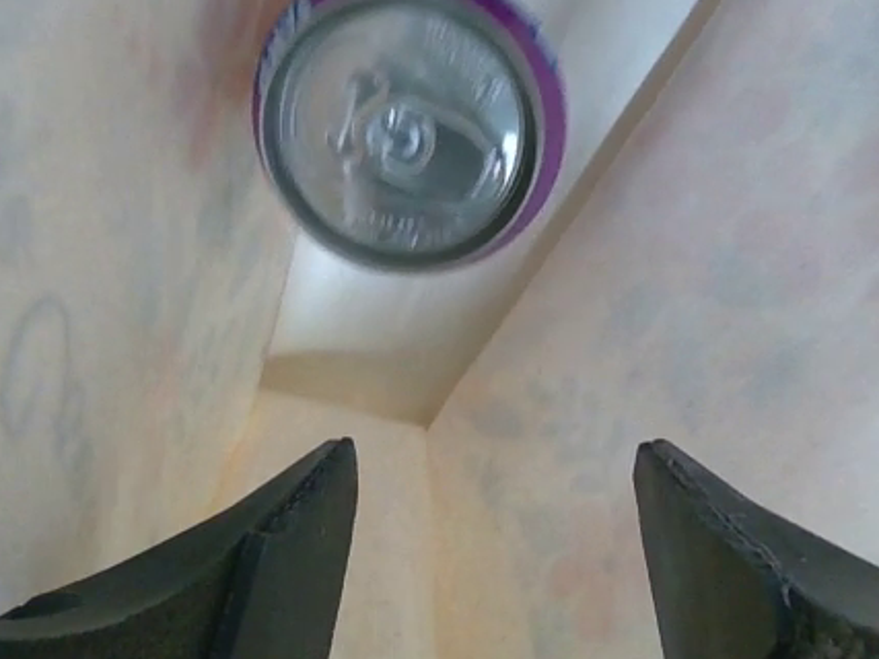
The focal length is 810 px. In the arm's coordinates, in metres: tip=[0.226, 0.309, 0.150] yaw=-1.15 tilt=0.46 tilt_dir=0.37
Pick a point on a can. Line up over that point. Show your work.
Can: pixel (406, 85)
Going straight down, the gripper lands at: (491, 247)
Offset right in the picture ≈ -0.016 m
Offset up in the picture ≈ 0.062 m
Picture right, in the arm's axes = (cos(yaw), sin(yaw)) = (cos(-1.15), sin(-1.15)) = (0.408, -0.913)
Picture up, in the arm's axes = (-sin(yaw), cos(yaw)) = (0.913, 0.408)
Move = offset right * picture right + offset up * picture up = -0.016 * (0.408, -0.913) + 0.062 * (0.913, 0.408) = (0.050, 0.040) m
Target = tip + move = (0.226, 0.309) + (0.050, 0.040) = (0.276, 0.349) m
Length of the move = sqrt(0.050^2 + 0.040^2) = 0.064 m
Lined up to begin with (within 0.02 m)? 0.064 >= 0.02, so no
